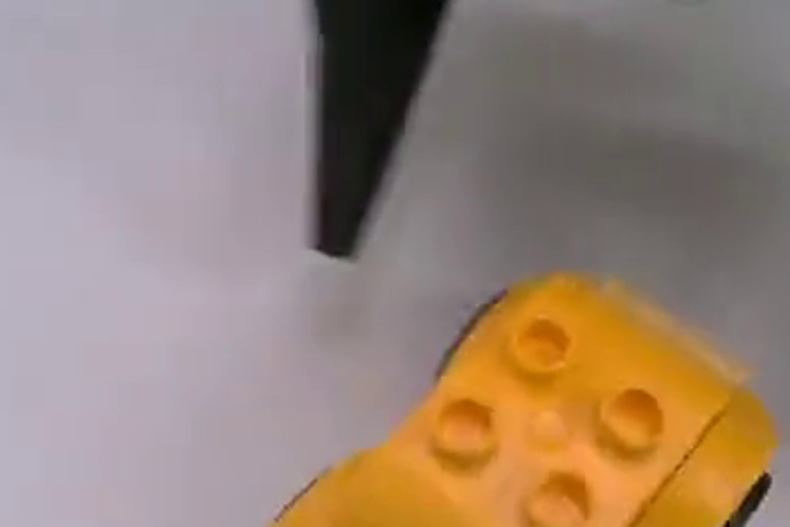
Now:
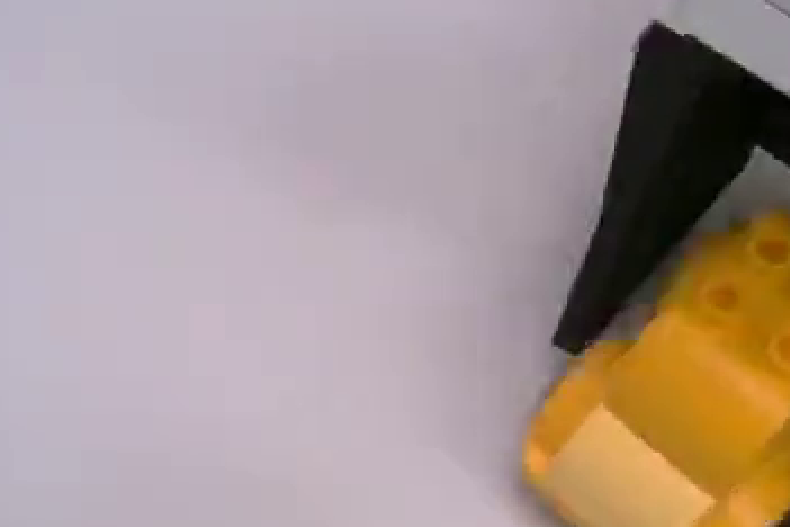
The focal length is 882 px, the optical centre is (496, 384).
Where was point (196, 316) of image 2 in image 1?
out of view
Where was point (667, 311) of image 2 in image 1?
moved
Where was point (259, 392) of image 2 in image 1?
out of view
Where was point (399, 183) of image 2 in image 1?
[7, 301]
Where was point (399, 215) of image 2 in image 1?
[10, 345]
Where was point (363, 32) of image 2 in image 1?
out of view
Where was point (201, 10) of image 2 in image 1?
out of view
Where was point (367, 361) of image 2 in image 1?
out of view
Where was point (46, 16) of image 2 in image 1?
out of view
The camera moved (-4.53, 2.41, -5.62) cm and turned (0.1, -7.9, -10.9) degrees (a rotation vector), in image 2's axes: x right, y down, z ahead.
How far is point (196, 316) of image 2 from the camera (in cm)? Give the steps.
In image 1: out of view, so can't triangulate
Estimated depth ≈ 23.7 cm
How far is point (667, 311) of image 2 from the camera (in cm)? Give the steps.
In image 1: it moved, so can't triangulate
Estimated depth ≈ 19.5 cm
